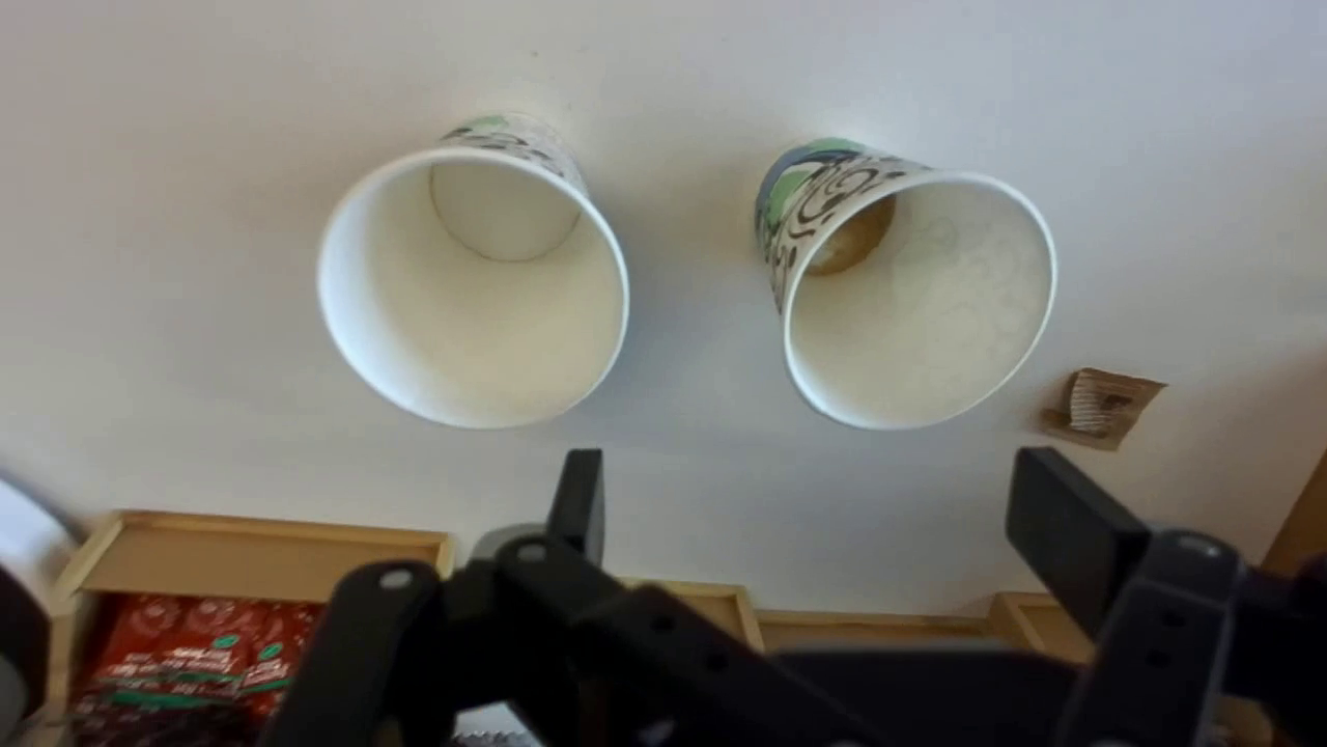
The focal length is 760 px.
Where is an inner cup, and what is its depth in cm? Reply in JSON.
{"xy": [909, 328], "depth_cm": 28.8}
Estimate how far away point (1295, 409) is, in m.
0.425
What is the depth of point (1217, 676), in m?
0.084
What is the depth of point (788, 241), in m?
0.248
